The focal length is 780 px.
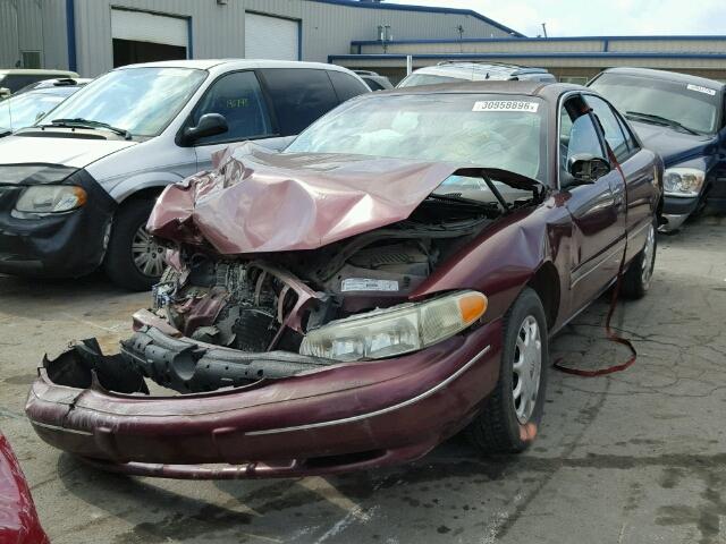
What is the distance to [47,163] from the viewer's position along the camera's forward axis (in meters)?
5.78

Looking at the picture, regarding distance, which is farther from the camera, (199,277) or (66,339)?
(66,339)

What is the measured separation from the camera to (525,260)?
335 centimetres

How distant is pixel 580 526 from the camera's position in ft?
9.69

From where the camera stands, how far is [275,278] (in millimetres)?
3271

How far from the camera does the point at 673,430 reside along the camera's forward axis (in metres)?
3.84

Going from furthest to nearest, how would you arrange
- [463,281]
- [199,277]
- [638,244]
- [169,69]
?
[169,69] → [638,244] → [199,277] → [463,281]

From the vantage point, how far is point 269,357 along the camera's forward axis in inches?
114

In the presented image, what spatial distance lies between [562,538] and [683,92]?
8526 millimetres

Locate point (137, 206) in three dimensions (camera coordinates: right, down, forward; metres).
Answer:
(-1.76, -0.51, 6.09)

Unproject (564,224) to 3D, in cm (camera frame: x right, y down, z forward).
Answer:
(101, -24, 390)

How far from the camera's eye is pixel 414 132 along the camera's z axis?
443 centimetres

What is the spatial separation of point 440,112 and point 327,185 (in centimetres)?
145

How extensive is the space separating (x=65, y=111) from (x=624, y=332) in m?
4.93

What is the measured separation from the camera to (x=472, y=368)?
9.55ft

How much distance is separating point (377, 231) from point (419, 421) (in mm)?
830

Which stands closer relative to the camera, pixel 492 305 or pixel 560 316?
pixel 492 305

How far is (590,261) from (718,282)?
10.1 ft

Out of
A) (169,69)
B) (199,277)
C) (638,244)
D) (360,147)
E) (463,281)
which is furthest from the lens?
(169,69)

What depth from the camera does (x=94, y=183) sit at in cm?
577

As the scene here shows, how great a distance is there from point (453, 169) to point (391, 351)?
35.3 inches

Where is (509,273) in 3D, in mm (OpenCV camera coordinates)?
(604, 7, 3201)
